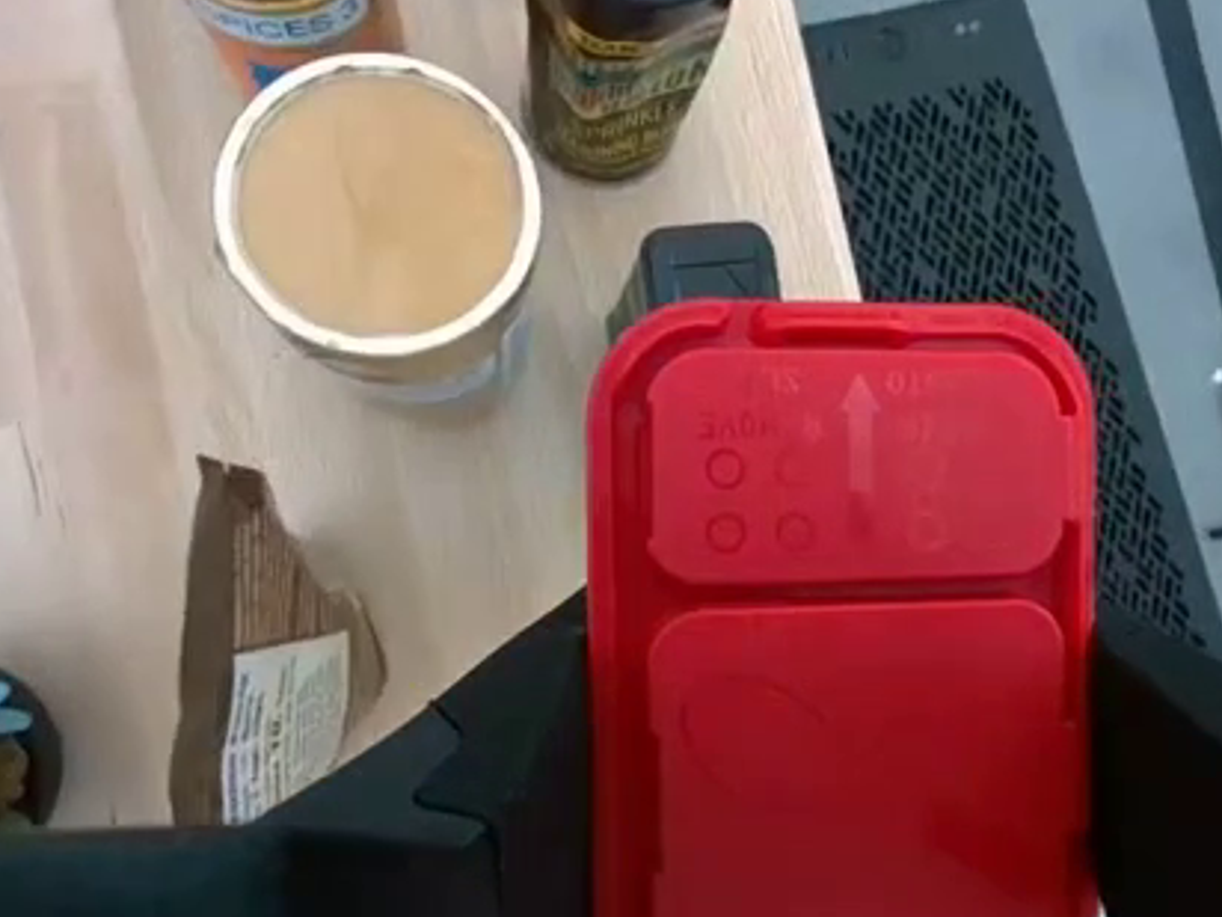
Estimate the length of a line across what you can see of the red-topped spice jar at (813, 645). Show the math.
Actual size ≈ 4.7 cm
Endpoints: (589, 648), (1094, 642)
Apparent size = √((1094 − 589)² + (648 − 642)²) = 505 px
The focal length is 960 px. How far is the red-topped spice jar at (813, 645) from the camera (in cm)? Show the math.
Depth = focal length × actual size / apparent size = 960 × 4.7 / 505 = 8.9 cm
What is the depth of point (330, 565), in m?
0.273
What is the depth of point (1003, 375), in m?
0.087
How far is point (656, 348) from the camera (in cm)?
8.7
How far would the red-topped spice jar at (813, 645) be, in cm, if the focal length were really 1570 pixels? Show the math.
Depth = focal length × actual size / apparent size = 1570 × 4.7 / 505 = 14.6 cm
